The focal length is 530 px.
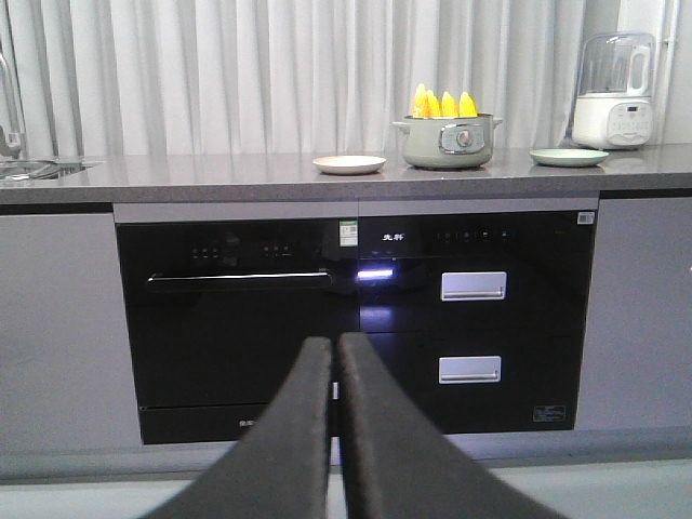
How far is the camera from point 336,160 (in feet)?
4.928

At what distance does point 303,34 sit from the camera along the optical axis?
5.896ft

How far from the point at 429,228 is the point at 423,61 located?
0.748 meters

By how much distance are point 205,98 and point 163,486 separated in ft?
3.946

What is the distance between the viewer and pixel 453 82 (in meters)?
1.846

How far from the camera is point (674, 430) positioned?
1502mm

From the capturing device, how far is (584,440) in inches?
59.24

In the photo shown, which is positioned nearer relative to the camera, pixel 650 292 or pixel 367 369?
pixel 367 369

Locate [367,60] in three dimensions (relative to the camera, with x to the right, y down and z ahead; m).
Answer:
(0.111, -0.597, 1.824)

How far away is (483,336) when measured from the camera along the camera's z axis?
4.619 ft

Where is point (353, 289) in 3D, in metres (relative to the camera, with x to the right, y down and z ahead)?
(0.047, 0.135, 1.357)

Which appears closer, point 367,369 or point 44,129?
point 367,369

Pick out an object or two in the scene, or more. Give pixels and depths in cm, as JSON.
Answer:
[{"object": "grey-green pot", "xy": [448, 144], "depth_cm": 135.2}, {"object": "pale green plate", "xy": [568, 157], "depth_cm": 140.4}, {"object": "white blender", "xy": [613, 91], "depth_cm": 175.8}, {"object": "sink", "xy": [37, 169], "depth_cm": 158.2}, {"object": "cream plate", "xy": [348, 163], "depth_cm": 148.5}]

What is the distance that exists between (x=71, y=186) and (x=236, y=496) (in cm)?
137.1

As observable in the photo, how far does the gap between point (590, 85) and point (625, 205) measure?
0.671 m

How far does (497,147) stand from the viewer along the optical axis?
190.1 cm

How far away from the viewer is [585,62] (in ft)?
5.949

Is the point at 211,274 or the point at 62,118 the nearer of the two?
the point at 211,274
